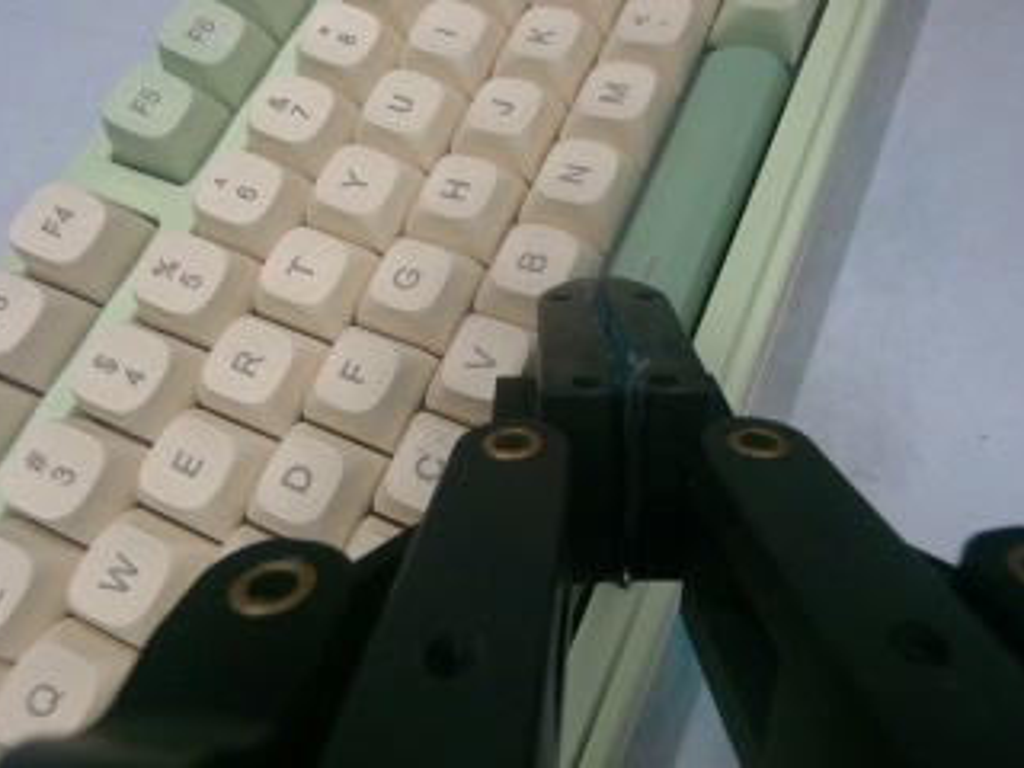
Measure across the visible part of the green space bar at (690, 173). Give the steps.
True size ≈ 1.6 cm
Opposite edges: (661, 160), (745, 198)
Size in pixels = √((745 - 661)² + (198 - 160)²) = 92 px
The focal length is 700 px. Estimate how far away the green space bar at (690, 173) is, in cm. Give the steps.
Depth = focal length × true size / size in pixels = 700 × 1.6 / 92 = 12.2 cm
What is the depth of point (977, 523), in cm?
11.8
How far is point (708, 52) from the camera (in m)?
0.136
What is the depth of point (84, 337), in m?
0.125
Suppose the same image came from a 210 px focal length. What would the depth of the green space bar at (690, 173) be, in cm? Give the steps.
Depth = focal length × true size / size in pixels = 210 × 1.6 / 92 = 3.7 cm
